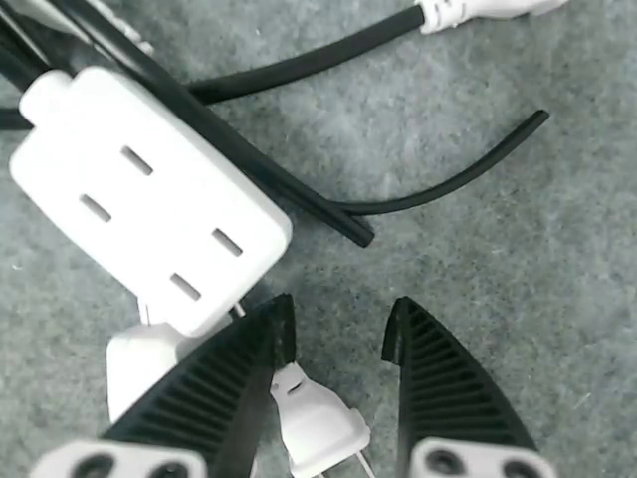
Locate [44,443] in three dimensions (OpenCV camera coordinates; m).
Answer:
(-0.080, 0.057, 0.125)

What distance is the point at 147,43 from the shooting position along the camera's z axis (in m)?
0.115

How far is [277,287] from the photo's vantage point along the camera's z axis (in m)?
0.129

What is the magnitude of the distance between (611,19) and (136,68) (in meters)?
0.134

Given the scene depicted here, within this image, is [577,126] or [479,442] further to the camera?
[577,126]

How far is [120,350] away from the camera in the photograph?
10.5 cm

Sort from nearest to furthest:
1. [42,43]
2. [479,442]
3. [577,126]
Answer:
[479,442], [42,43], [577,126]

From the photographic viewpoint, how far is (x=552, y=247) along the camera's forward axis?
138 millimetres

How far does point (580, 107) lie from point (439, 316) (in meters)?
0.076

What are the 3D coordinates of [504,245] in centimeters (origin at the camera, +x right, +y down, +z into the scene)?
(5.3, 0.2, 13.6)

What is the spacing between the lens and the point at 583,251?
0.140 meters

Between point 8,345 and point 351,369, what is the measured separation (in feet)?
0.312

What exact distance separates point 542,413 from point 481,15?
0.402ft

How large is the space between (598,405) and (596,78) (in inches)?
4.09

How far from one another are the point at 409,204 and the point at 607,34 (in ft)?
0.259

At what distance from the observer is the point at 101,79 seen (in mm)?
85

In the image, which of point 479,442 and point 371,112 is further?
point 371,112

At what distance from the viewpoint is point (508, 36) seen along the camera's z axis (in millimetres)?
130

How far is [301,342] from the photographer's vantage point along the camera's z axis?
132 mm

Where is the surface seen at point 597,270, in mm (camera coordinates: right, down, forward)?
(84, 10, 141)

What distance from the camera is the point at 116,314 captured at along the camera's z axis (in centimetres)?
12.4

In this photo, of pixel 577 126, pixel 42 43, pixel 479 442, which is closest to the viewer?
pixel 479 442

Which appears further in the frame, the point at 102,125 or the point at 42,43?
the point at 42,43
